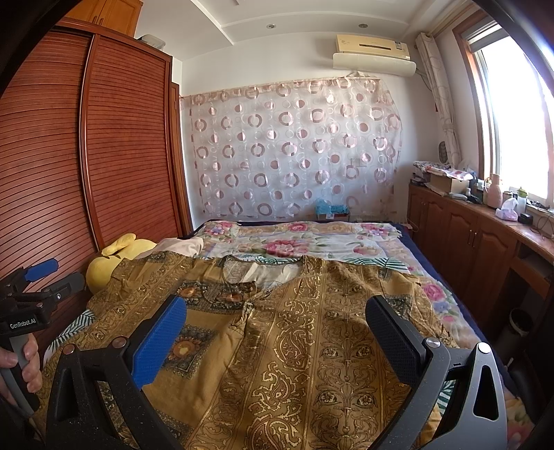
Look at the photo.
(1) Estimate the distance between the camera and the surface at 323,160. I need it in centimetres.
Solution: 196.7
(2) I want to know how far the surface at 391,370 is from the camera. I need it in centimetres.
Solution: 18.4
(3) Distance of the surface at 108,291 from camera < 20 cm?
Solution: no
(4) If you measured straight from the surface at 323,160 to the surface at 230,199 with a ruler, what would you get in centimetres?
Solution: 105.7
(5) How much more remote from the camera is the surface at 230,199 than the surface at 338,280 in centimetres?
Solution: 186.6
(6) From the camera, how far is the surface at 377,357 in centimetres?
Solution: 20.7
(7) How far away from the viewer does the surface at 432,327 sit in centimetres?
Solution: 22.6
